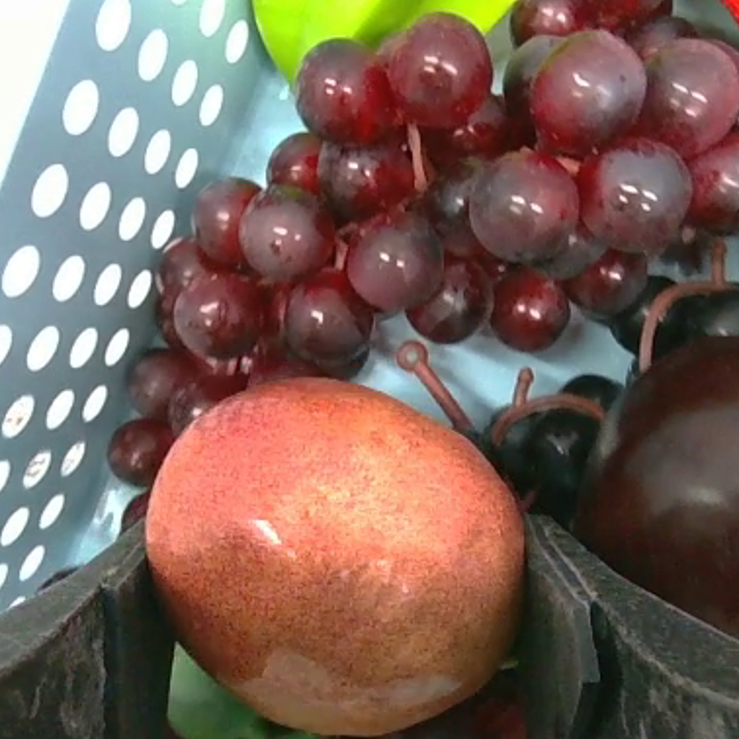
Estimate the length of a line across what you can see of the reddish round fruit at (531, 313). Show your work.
True size ≈ 1.7 cm
Edge pixels: (495, 295), (563, 330)
Size in pixels = √((563 − 495)² + (330 − 295)²) = 76 px
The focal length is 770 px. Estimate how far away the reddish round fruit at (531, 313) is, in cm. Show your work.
Depth = focal length × true size ÷ size in pixels = 770 × 1.7 ÷ 76 = 17.2 cm
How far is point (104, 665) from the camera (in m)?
0.096
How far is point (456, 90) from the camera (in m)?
0.129
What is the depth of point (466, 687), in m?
0.117
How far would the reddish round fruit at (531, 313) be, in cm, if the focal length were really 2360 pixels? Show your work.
Depth = focal length × true size ÷ size in pixels = 2360 × 1.7 ÷ 76 = 52.8 cm
